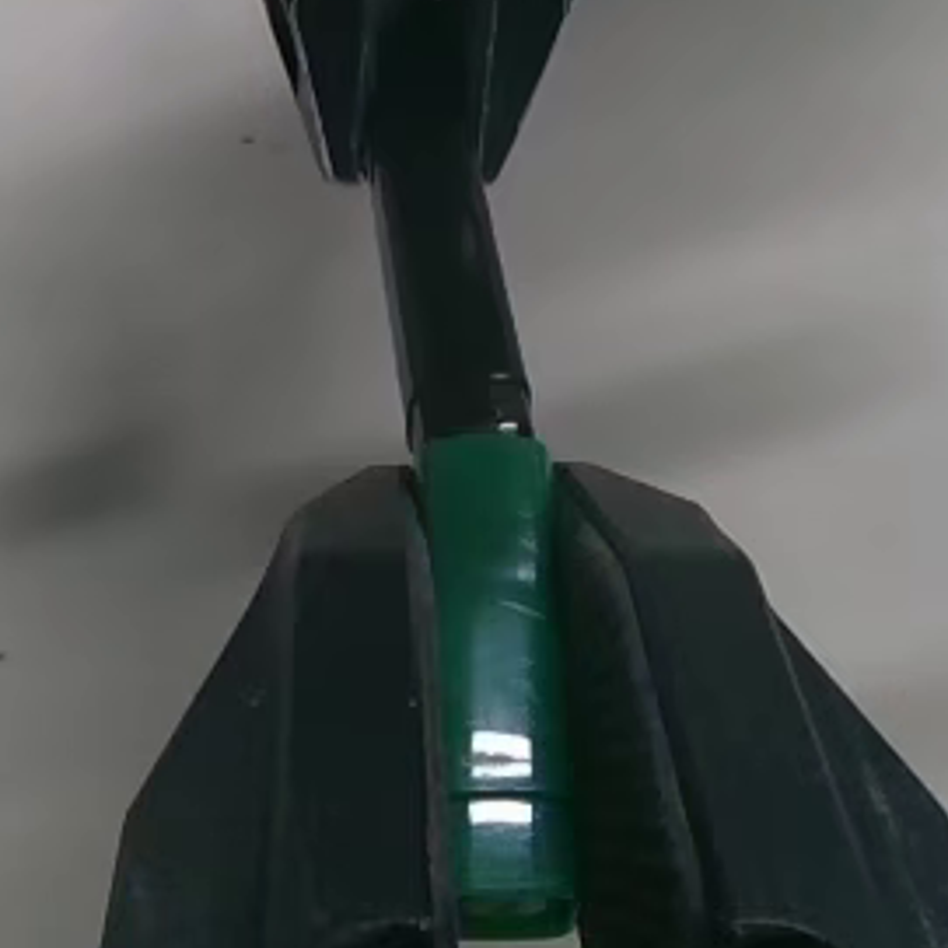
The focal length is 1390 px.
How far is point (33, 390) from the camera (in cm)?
21.3
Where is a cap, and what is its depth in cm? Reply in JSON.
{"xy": [491, 680], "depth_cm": 8.5}
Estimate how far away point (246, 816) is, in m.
0.067
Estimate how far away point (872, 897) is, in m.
0.061
